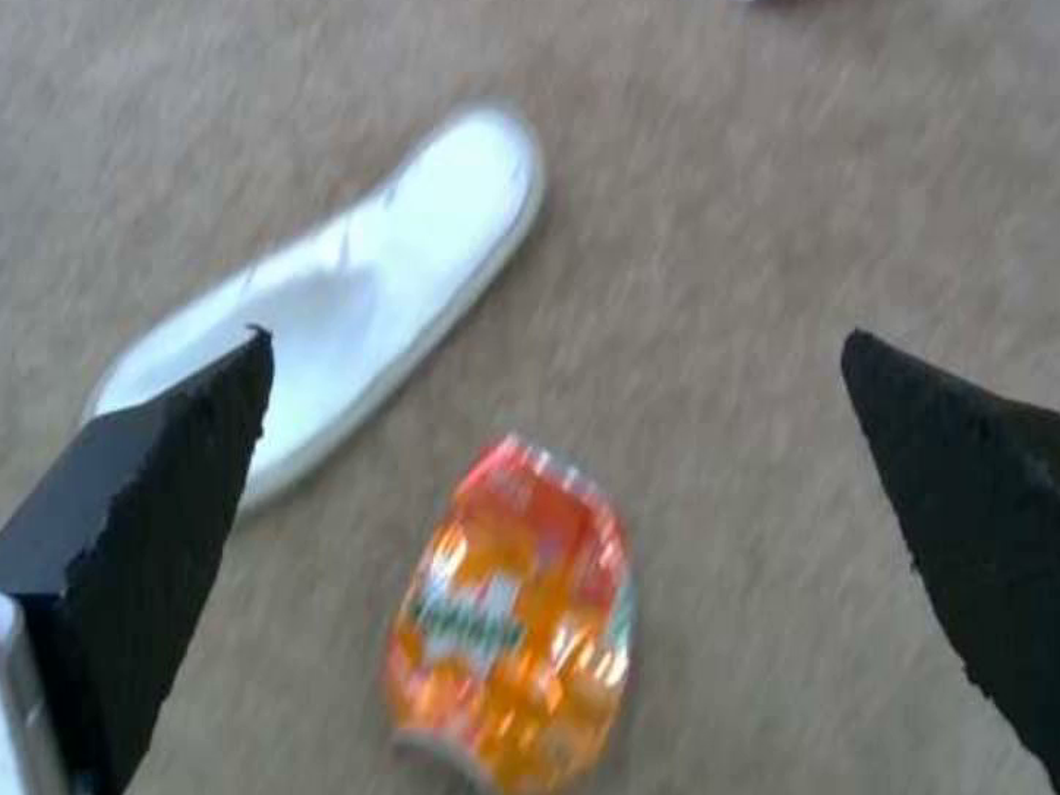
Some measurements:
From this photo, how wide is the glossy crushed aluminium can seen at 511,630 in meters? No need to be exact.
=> 0.09 m
